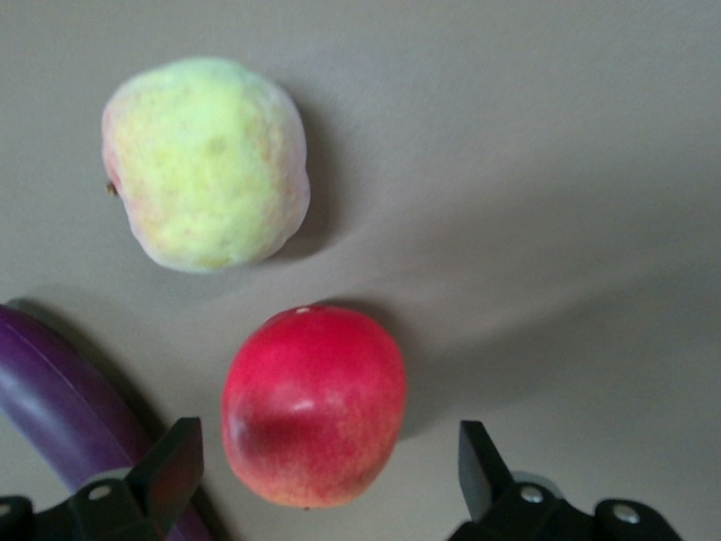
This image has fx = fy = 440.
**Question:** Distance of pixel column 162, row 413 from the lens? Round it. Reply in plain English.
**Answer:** From the lens, pixel column 162, row 413 is about 23 cm away.

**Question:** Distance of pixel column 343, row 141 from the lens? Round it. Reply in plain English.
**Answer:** From the lens, pixel column 343, row 141 is about 20 cm away.

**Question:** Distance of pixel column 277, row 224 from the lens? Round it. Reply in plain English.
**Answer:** From the lens, pixel column 277, row 224 is about 15 cm away.

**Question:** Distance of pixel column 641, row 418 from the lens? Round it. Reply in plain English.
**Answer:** From the lens, pixel column 641, row 418 is about 20 cm away.

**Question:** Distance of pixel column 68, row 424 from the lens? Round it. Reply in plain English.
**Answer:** From the lens, pixel column 68, row 424 is about 20 cm away.

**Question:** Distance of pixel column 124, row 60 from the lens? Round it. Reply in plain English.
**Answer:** From the lens, pixel column 124, row 60 is about 20 cm away.

